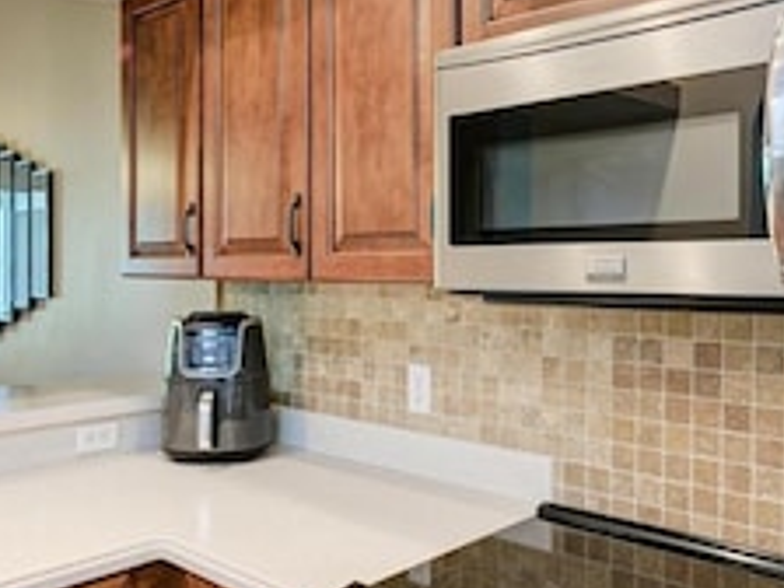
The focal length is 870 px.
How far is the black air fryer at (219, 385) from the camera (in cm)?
210.9
